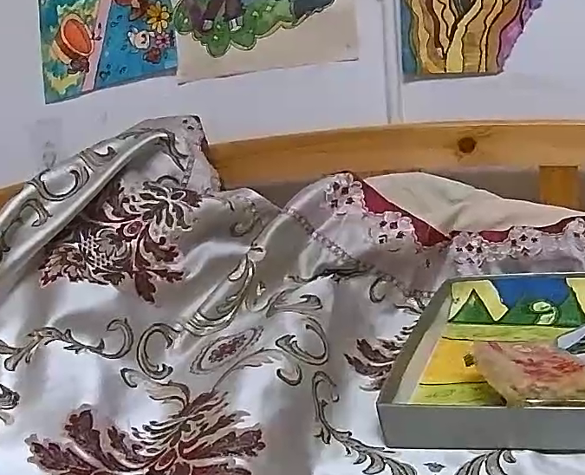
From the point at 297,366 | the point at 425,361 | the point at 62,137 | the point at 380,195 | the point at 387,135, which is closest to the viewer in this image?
the point at 297,366

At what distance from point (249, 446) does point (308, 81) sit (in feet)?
1.93

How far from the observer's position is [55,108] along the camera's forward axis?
3.225ft

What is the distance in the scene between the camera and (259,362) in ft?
1.54

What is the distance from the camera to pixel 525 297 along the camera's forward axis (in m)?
0.60

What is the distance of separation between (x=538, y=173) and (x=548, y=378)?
1.276 feet

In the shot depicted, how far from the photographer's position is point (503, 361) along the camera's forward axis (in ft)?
1.38

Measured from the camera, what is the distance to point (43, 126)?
997mm

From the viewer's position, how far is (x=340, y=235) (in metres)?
0.66

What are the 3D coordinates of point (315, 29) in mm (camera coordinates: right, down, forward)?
(22, -280, 835)

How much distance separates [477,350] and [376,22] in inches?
20.09

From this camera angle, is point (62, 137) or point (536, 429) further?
point (62, 137)

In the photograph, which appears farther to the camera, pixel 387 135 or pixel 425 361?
pixel 387 135

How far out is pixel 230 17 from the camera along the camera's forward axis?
0.87m

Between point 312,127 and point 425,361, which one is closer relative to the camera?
point 425,361

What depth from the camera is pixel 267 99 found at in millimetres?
871

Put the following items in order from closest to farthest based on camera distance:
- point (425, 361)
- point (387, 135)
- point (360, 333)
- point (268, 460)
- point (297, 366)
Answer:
point (268, 460), point (297, 366), point (425, 361), point (360, 333), point (387, 135)

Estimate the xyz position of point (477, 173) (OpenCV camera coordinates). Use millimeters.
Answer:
(216, -80, 742)

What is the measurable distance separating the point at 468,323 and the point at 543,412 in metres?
0.22

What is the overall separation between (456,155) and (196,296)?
0.35m

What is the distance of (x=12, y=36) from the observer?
99.0cm

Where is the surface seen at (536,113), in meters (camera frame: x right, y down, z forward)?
(0.299, -0.167, 0.767)

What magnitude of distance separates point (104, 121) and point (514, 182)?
605mm
